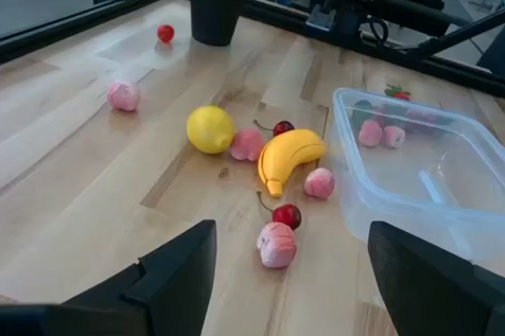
Which way would a fan aimed from the banana at the round yellow lemon push the air, left or right as seen by the camera?
left
Suppose the robot spins its wrist half a turn around the camera's viewing axis. Would the round yellow lemon then appear right or left of the banana?
right
